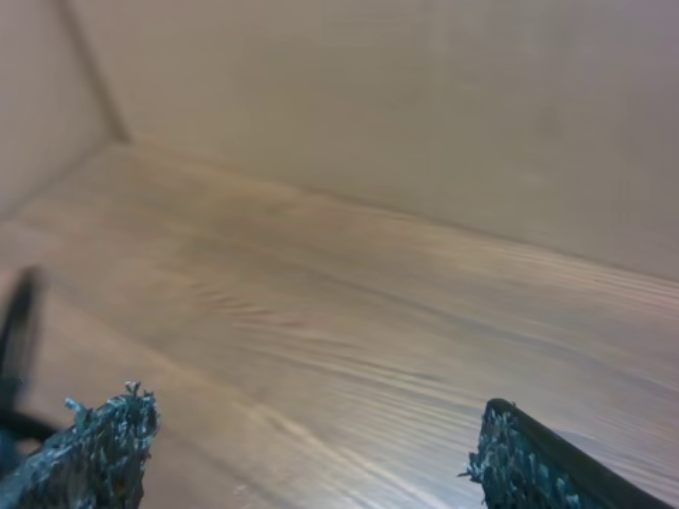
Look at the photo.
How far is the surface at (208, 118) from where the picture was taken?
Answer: 821mm
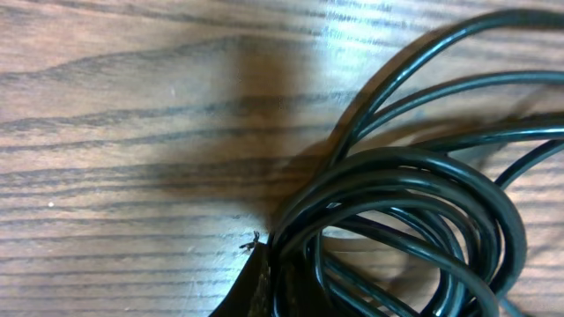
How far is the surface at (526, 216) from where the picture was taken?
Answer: 108mm
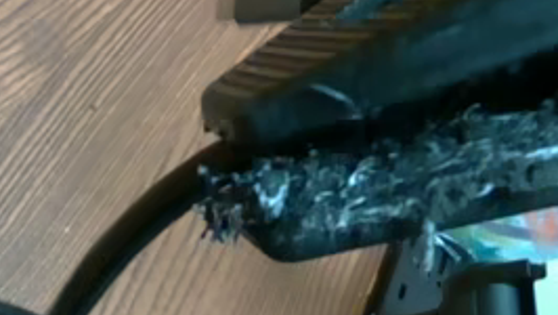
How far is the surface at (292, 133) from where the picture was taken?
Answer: 61mm
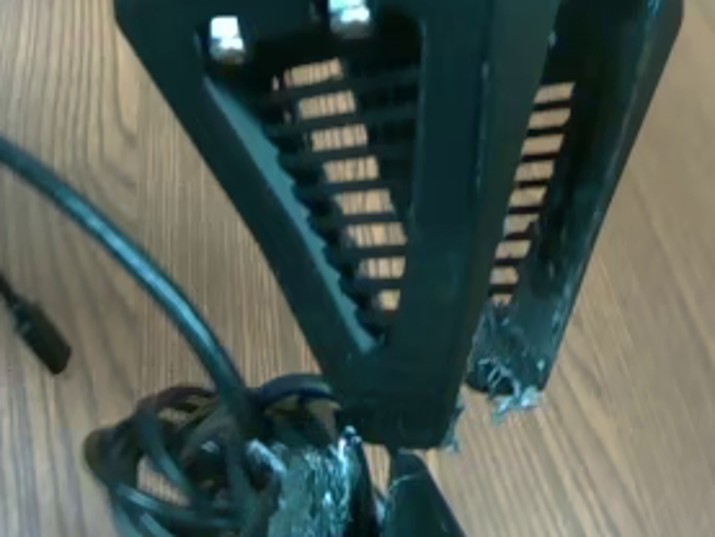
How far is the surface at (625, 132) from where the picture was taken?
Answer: 141mm
